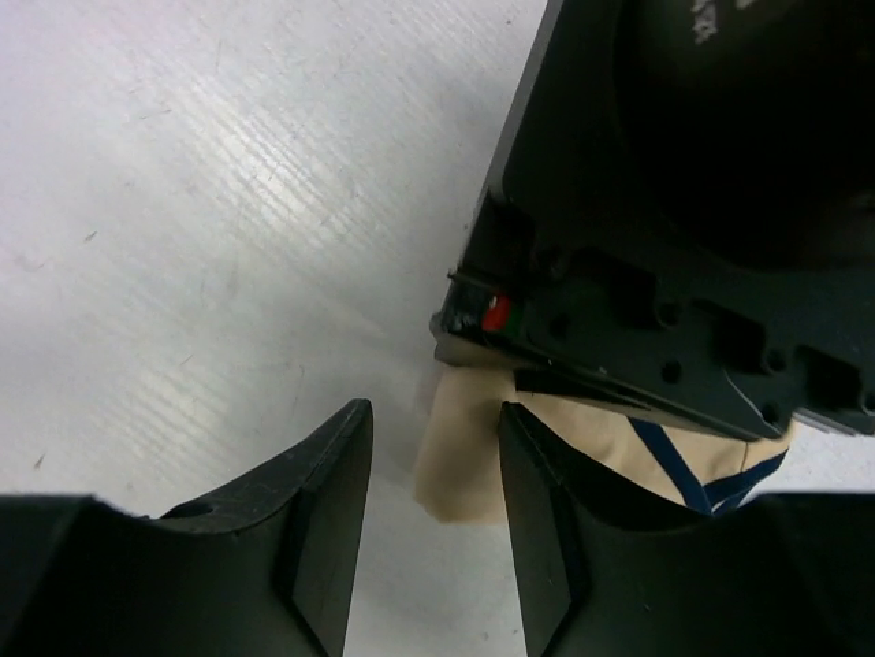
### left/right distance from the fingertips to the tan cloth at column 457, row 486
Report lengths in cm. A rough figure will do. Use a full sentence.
For the fingers to line up with the tan cloth at column 457, row 486, the hand should shift 1 centimetre right.

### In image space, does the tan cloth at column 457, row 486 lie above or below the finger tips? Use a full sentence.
The tan cloth at column 457, row 486 appears below the finger tips in the picture.

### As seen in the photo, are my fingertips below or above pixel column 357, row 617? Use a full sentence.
The fingertips appear above pixel column 357, row 617 in the photo.

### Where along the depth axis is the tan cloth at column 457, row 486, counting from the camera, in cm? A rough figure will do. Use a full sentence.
Measured from the camera, the tan cloth at column 457, row 486 is 17 centimetres away.

